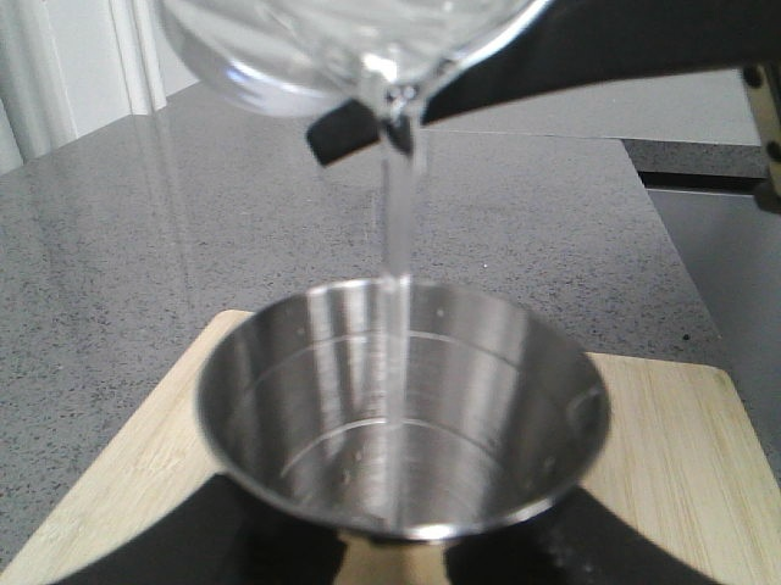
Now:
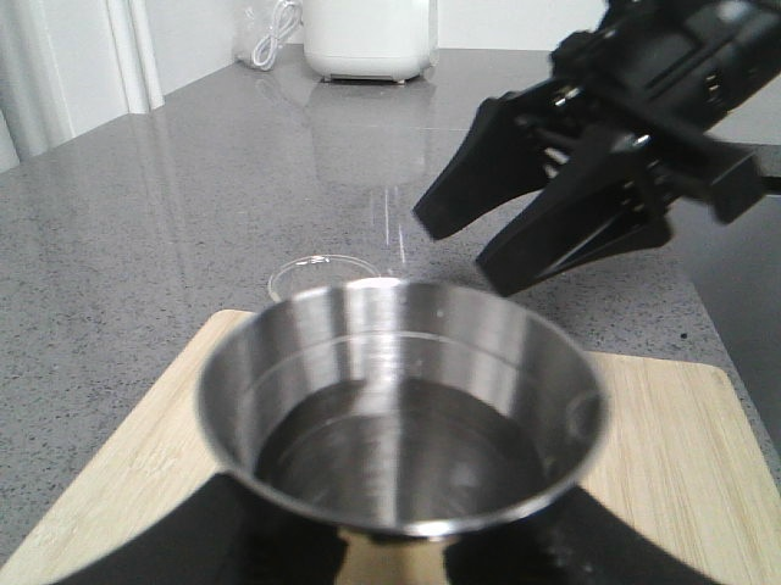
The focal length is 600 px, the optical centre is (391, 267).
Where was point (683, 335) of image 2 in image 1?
[686, 337]
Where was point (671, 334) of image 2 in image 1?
[673, 336]
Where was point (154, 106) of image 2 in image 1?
[157, 107]
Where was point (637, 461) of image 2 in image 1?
[640, 462]
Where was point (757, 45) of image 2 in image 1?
moved
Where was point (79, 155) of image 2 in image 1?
[83, 155]
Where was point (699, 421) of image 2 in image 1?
[702, 422]
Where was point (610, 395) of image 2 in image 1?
[613, 396]
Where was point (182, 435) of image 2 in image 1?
[186, 435]
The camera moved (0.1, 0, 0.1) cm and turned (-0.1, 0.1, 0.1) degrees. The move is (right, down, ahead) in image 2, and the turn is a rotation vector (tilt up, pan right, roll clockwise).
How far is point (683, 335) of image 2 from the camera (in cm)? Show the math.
Match in image 1: (686, 337)
Lens distortion: small
Without the rotation = (686, 337) rotated by (0.1, -0.1, -0.1) degrees = (685, 335)
Shift in x = 685 - 683 = 2 px, too small to triangulate
Depth ≈ 36.8 cm
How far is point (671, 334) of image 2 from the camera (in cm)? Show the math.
Match in image 1: (673, 336)
Lens distortion: small
Without the rotation = (673, 336) rotated by (0.1, -0.1, -0.1) degrees = (672, 334)
Shift in x = 672 - 671 = 1 px, too small to triangulate
Depth ≈ 36.9 cm
